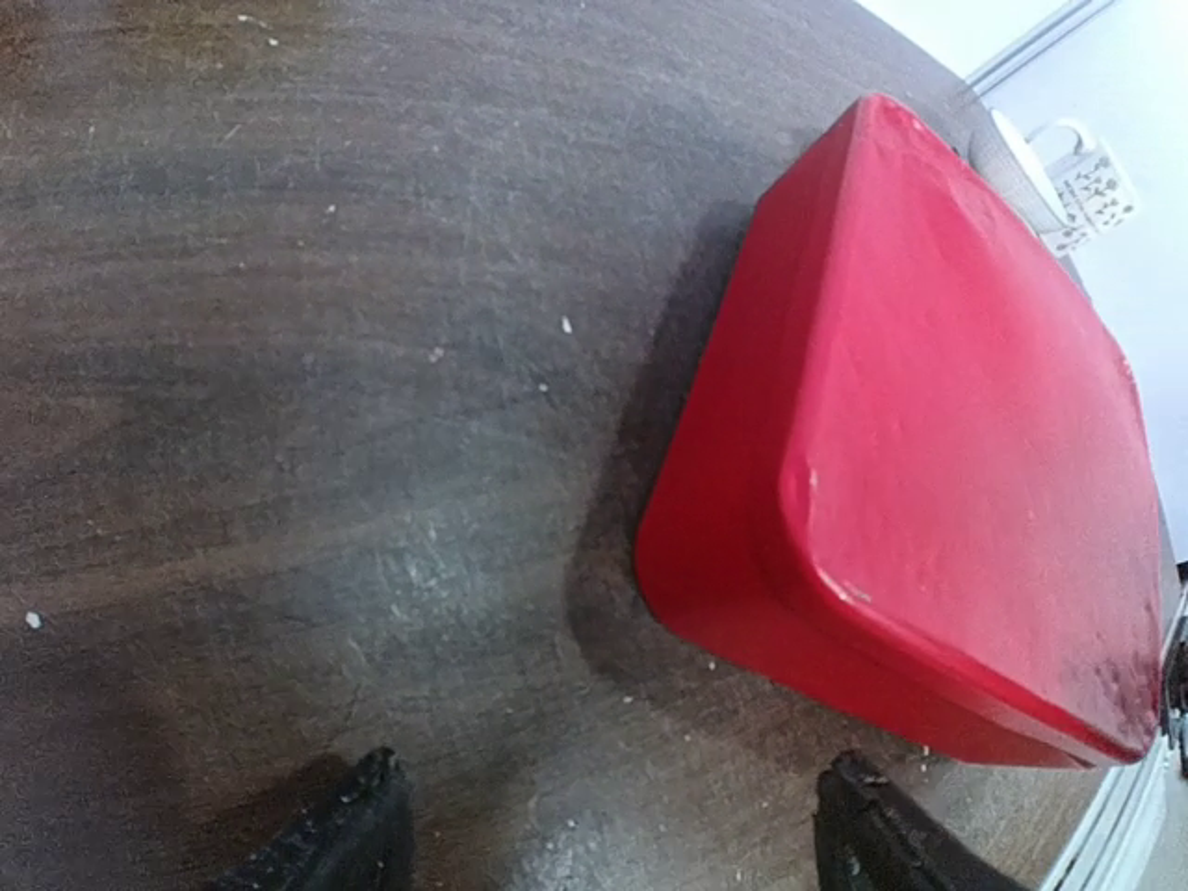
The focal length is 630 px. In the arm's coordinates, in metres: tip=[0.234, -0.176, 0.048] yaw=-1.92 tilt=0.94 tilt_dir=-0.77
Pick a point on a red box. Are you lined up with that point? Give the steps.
Red box: pixel (929, 427)
Where the gripper would land if lowered vertically: (524, 768)
Error right in the image ≈ 0.065 m
Error up in the image ≈ 0.070 m
Image right, in the arm's axes = (cos(yaw), sin(yaw)) = (cos(-1.92), sin(-1.92)) = (-0.342, -0.940)
Image up, in the arm's axes = (-sin(yaw), cos(yaw)) = (0.940, -0.342)
Move = error right × image right + error up × image up = 0.065 × (-0.342, -0.940) + 0.070 × (0.940, -0.342) = (0.044, -0.085) m
Goal = tip + move = (0.234, -0.176) + (0.044, -0.085) = (0.278, -0.261) m
Length of the move = √(0.044² + (-0.085)²) = 0.096 m
Lined up (within 0.02 m)? 0.096 ≥ 0.02, so no
